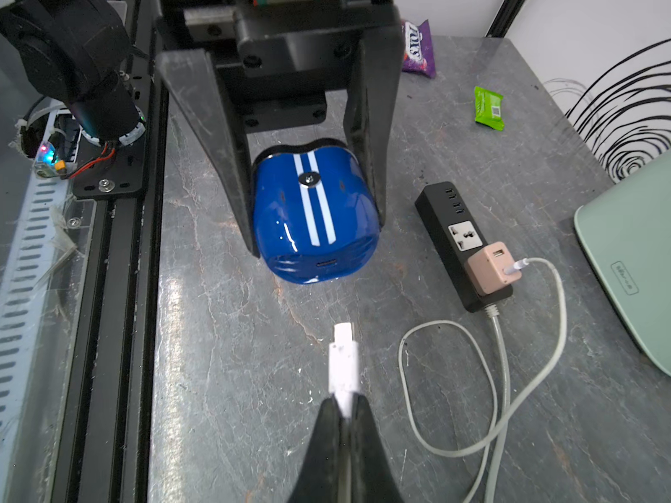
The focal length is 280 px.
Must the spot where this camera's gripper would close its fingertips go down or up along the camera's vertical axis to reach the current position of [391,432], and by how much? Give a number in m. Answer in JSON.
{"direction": "down", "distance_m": 0.113}

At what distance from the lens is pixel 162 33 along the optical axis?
118 mm

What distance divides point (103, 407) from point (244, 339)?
12.4 centimetres

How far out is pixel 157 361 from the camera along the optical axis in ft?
0.896

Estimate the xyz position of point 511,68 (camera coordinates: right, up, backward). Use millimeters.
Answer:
(372, 360, -580)

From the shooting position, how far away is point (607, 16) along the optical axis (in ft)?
1.565

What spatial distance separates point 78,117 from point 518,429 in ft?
1.853

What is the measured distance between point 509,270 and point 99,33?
0.436 meters

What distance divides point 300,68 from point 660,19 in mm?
642

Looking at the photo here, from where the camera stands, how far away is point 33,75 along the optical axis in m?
0.271

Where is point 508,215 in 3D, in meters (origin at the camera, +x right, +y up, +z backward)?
(0.257, 0.050, -0.407)

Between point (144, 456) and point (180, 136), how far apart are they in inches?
13.60

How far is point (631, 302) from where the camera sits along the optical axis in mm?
329

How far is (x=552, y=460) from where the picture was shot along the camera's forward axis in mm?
278

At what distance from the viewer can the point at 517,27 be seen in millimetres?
637

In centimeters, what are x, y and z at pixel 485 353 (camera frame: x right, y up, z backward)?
(17.2, -10.8, -31.5)

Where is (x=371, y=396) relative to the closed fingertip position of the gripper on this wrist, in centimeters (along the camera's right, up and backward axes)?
(3.3, -8.6, -18.7)

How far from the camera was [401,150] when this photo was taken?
43.4 cm

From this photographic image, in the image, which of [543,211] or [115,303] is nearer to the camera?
[115,303]

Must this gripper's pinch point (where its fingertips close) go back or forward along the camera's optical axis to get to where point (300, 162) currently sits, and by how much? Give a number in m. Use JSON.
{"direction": "forward", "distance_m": 0.031}

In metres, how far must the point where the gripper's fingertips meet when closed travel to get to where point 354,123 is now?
0.132

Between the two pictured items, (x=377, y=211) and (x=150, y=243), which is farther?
(x=150, y=243)

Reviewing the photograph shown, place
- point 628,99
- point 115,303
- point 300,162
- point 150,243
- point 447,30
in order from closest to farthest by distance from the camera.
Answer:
point 300,162 < point 115,303 < point 150,243 < point 628,99 < point 447,30

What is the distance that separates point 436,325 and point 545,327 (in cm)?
14.3

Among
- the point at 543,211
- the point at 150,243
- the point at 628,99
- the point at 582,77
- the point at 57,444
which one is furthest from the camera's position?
the point at 582,77

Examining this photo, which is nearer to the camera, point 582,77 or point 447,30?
point 582,77

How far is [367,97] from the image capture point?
4.92 inches
